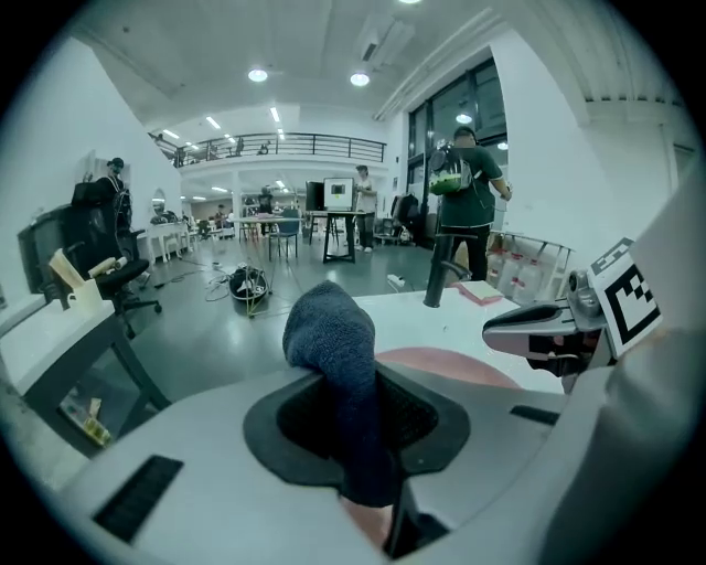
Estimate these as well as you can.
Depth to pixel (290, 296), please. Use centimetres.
148 centimeters

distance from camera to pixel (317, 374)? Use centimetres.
8 centimeters

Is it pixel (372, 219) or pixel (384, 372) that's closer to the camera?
pixel (384, 372)

